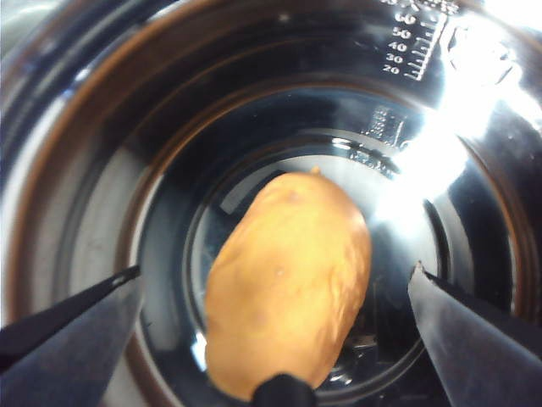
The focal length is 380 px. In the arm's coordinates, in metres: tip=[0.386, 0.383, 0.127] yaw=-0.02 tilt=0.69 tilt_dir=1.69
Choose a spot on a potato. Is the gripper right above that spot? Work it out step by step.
Potato: at (288, 280)
Where the gripper would land: (277, 276)
Gap right in the image ≈ 0.004 m
Gap up in the image ≈ -0.001 m
Image right, in the arm's axes = (cos(yaw), sin(yaw)) = (cos(-0.02), sin(-0.02)) = (1.000, -0.020)
Image up, in the arm's axes = (-sin(yaw), cos(yaw)) = (0.020, 1.000)
Move = gap right × image right + gap up × image up = 0.004 × (1.000, -0.020) + (-0.001) × (0.020, 1.000) = (0.004, -0.001) m
Target = tip + move = (0.386, 0.383) + (0.004, -0.001) = (0.390, 0.382) m
Length of the move = √(0.004² + (-0.001)²) = 0.004 m
Lined up (within 0.02 m)? 0.004 < 0.02, so yes
